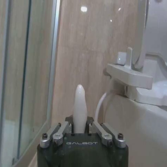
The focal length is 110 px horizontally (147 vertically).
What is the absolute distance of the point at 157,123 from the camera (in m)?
0.322

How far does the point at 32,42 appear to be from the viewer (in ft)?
1.525

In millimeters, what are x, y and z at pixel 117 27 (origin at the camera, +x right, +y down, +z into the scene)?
(229, -288, 797)

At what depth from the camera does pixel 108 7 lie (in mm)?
788

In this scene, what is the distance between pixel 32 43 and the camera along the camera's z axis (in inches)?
18.15

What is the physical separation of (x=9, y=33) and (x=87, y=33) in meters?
0.531

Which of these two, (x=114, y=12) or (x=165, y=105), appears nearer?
(x=165, y=105)

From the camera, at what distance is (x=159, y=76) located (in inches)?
19.10

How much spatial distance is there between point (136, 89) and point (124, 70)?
4.44 inches

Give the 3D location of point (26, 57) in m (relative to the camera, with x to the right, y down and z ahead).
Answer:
(-0.218, -0.076, 0.421)

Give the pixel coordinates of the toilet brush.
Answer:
(79, 108)

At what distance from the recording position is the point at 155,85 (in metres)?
0.475

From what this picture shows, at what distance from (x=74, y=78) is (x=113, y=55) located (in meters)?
0.295

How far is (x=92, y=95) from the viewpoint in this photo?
799 mm

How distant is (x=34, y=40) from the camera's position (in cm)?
48.1

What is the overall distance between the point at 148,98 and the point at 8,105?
49.0cm

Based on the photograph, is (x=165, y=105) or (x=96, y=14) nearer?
(x=165, y=105)

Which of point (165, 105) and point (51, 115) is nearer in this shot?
point (165, 105)
